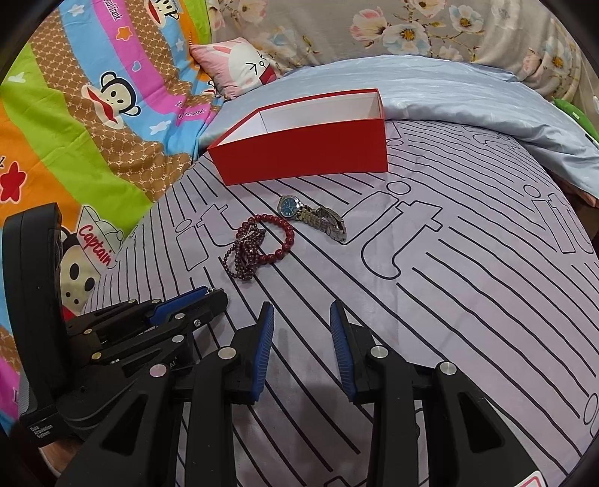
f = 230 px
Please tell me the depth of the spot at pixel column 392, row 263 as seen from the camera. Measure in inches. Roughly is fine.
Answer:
Around 7 in.
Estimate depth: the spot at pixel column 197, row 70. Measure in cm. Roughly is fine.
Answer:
About 68 cm from the camera.
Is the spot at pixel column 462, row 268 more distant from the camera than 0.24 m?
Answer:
No.
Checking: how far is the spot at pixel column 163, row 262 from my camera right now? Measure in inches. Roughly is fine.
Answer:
It's 10 in away.
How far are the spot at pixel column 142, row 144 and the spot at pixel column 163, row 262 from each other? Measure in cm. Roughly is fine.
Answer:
Looks like 41 cm.
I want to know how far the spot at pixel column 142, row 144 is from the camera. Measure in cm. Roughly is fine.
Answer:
Maybe 43 cm.
